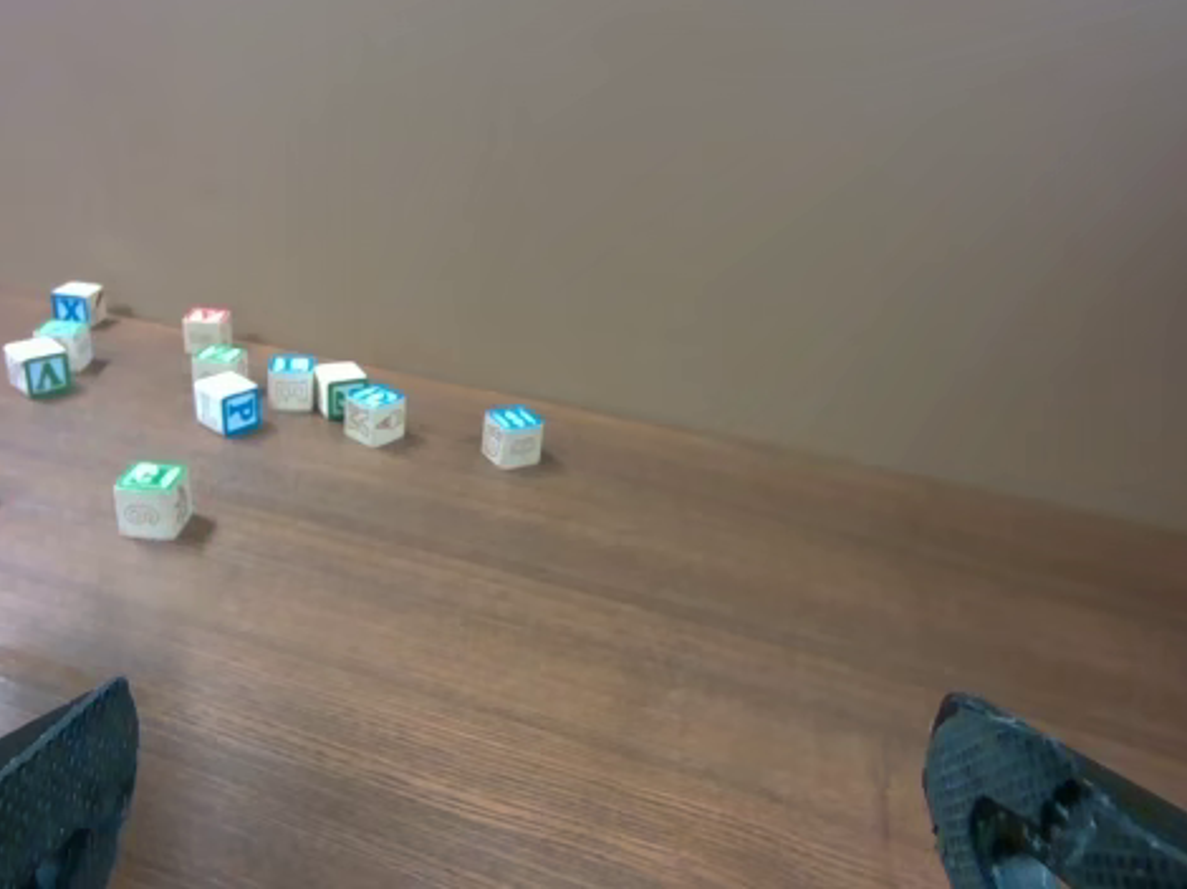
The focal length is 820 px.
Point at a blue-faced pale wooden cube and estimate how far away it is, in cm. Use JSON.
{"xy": [223, 392], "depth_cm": 54.1}
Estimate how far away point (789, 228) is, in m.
0.56
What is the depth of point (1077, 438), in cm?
56.7
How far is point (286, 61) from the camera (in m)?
0.60
